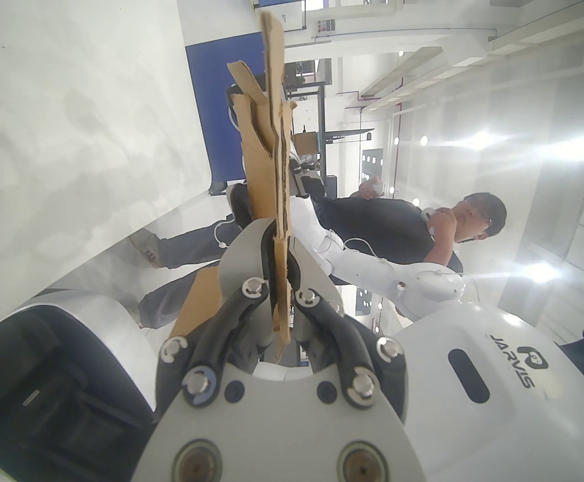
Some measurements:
Question: Pixel (297,28) — depth? Reply in plain English.
Answer: In camera coordinates, pixel (297,28) has a depth of 429.5 cm.

Question: Which is further off, pixel (387,41) or pixel (445,91)? Reply in plain English.
Answer: For pixel (387,41) versus pixel (445,91), the deeper object is pixel (445,91).

Question: Does pixel (489,350) fall at a range of less than 10 cm from the camera?
Answer: No.

